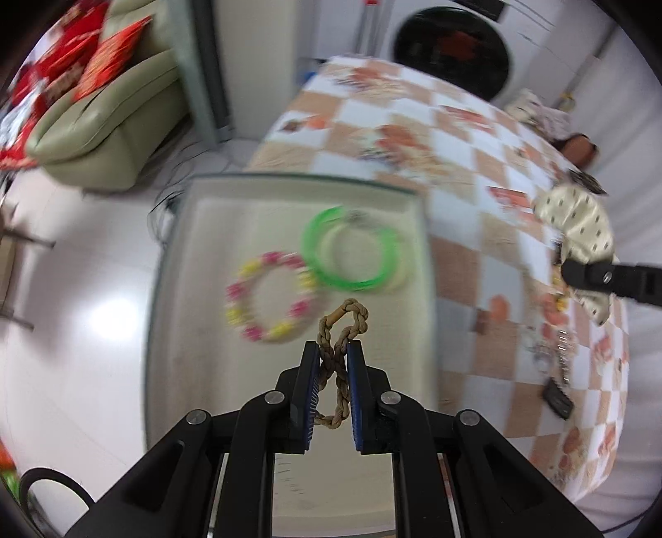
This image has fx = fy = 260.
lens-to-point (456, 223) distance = 255 mm.
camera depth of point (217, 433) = 61 mm.
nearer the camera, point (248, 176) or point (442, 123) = Point (248, 176).
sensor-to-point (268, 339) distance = 189 mm.
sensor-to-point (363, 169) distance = 260 mm.
